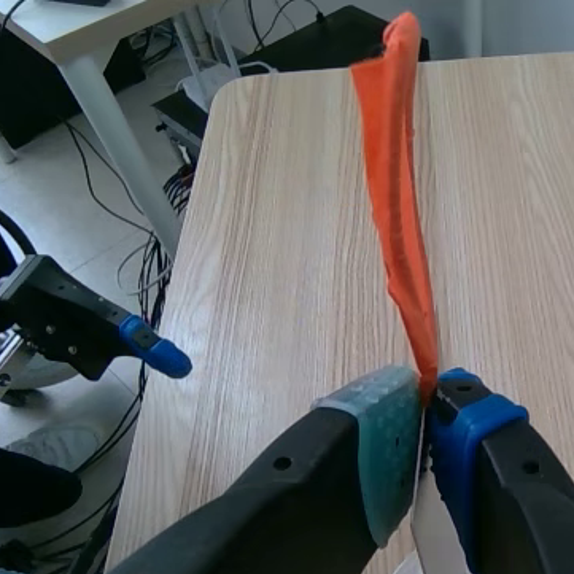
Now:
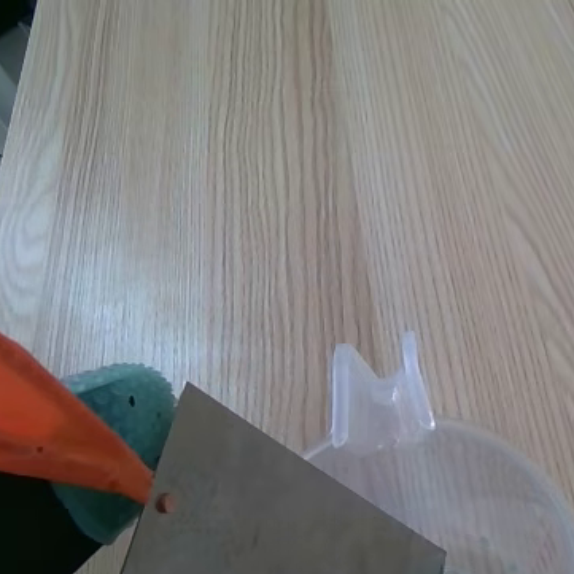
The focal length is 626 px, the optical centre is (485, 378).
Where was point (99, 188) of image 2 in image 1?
[248, 294]
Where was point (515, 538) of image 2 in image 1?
out of view
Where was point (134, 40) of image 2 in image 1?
[279, 171]
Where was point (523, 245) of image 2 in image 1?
out of view
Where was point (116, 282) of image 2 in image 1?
[259, 374]
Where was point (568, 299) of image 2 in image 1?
out of view
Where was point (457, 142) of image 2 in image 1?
[531, 286]
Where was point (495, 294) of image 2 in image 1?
[553, 418]
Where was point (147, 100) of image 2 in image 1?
[288, 224]
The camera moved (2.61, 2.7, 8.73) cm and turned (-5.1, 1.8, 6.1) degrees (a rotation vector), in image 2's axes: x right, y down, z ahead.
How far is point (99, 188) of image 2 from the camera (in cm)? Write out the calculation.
In image 1: (248, 294)
Lens distortion: too large to triangulate
Depth ≈ 34.4 cm
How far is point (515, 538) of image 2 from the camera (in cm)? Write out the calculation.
In image 1: out of view, so can't triangulate
Depth ≈ 24.9 cm
